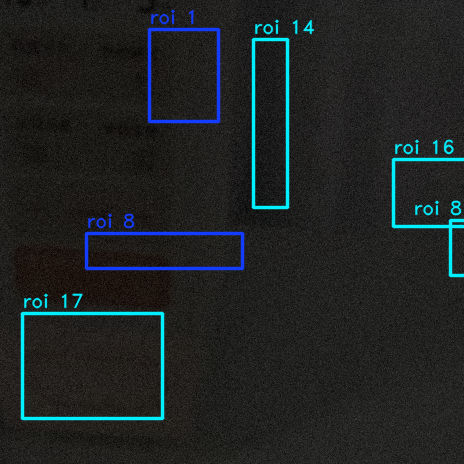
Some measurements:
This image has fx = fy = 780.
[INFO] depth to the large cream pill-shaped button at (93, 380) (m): 0.308
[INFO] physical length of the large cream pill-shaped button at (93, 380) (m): 0.058
